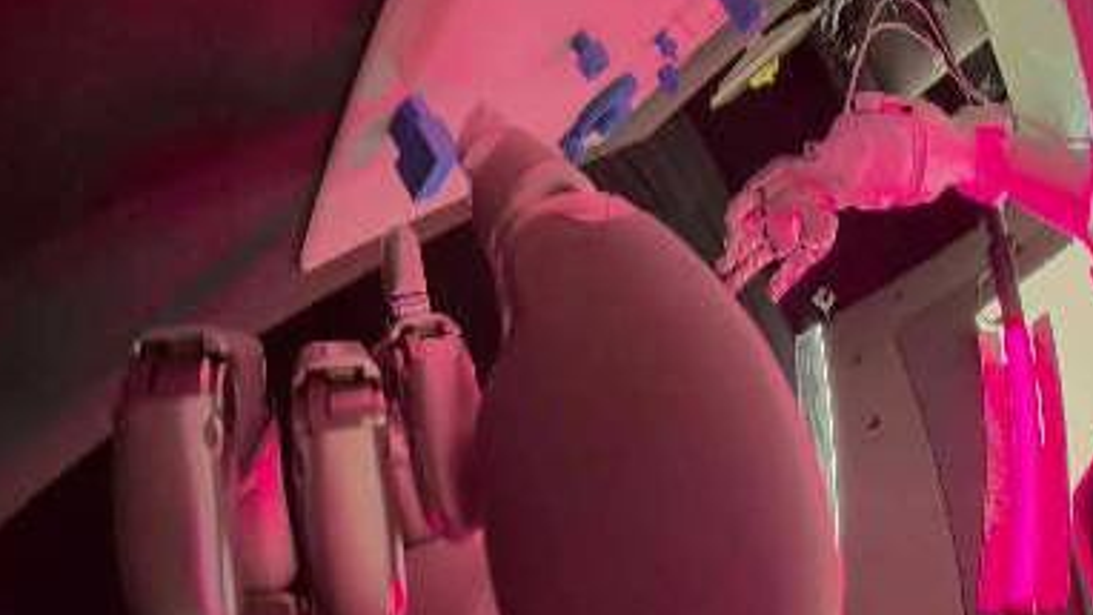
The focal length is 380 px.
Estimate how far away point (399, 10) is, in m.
0.087
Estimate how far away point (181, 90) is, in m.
0.062
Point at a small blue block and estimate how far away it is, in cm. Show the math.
Pixel: (424, 147)
Endpoints: (401, 108), (439, 185)
Apparent size = √((439 - 401)² + (185 - 108)²) = 86 px
Actual size ≈ 2.8 cm
Distance = focal length × actual size / apparent size = 380 × 2.8 / 86 = 12.4 cm
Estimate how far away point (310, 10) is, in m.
0.073
